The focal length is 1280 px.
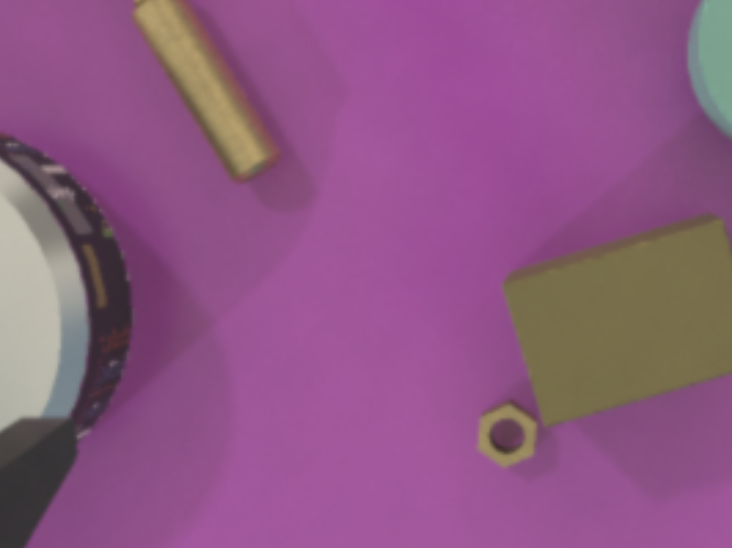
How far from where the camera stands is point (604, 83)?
0.29 metres

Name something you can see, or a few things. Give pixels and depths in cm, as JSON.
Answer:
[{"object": "nut", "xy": [493, 447], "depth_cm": 29.3}, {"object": "block", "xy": [631, 318], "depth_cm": 25.9}]

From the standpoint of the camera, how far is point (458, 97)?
293 millimetres

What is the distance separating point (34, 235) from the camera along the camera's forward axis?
276mm

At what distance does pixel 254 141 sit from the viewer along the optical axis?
290 millimetres

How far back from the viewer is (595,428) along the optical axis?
29.5 cm
